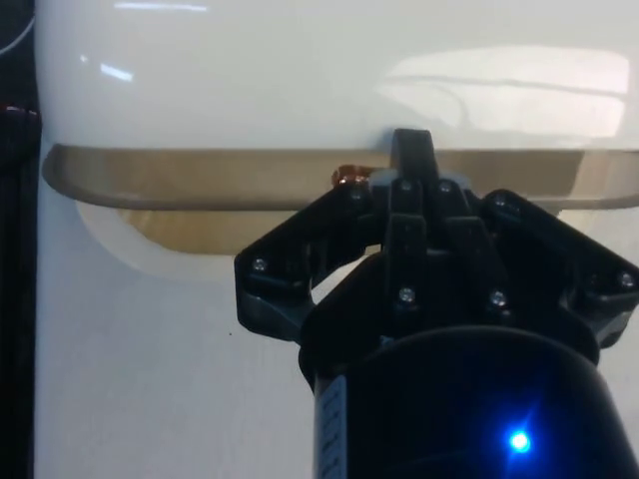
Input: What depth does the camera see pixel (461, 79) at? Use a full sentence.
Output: The camera depth at pixel (461, 79) is 267mm.
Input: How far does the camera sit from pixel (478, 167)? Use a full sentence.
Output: Measured from the camera, pixel (478, 167) is 277mm away.
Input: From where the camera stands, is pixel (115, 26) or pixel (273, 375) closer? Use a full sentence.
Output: Of pixel (273, 375) and pixel (115, 26), the one nearer the lens is pixel (115, 26).
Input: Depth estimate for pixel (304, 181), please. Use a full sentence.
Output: Looking through the camera, pixel (304, 181) is about 272mm away.
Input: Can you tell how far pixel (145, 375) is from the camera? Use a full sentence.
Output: The range from the camera to pixel (145, 375) is 616mm.
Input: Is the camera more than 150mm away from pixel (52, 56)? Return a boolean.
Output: true
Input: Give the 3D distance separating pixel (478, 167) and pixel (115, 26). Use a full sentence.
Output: A string stretched from pixel (478, 167) to pixel (115, 26) would measure 165mm.
